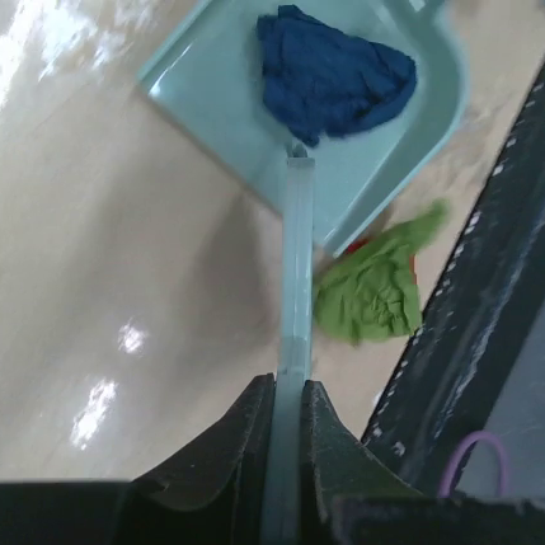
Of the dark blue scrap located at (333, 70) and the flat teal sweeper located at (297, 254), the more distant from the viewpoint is the dark blue scrap.
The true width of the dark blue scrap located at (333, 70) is 8 centimetres.
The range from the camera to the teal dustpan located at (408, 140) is 32 centimetres.
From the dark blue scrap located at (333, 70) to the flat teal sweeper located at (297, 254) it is 15 centimetres.
